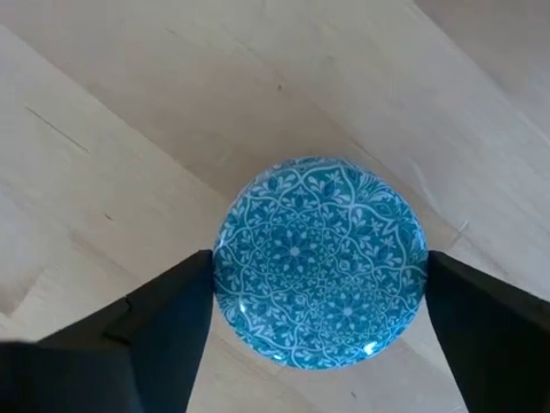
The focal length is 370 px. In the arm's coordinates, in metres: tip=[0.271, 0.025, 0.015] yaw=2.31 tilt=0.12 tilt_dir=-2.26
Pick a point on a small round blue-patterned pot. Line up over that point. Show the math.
Small round blue-patterned pot: at (321, 248)
Where the gripper would land: (324, 267)
Offset right in the image ~ -0.002 m
Offset up in the image ~ 0.008 m
Image right, in the arm's axes = (cos(yaw), sin(yaw)) = (cos(2.31), sin(2.31)) = (-0.674, 0.739)
Image up, in the arm's axes = (-sin(yaw), cos(yaw)) = (-0.739, -0.674)
Move = offset right * image right + offset up * image up = -0.002 * (-0.674, 0.739) + 0.008 * (-0.739, -0.674) = (-0.005, -0.007) m
Target = tip + move = (0.271, 0.025) + (-0.005, -0.007) = (0.266, 0.018) m
Distance to move = sqrt((-0.005)**2 + (-0.007)**2) = 0.009 m
Lined up already (within 0.02 m)? 0.009 < 0.02, so yes
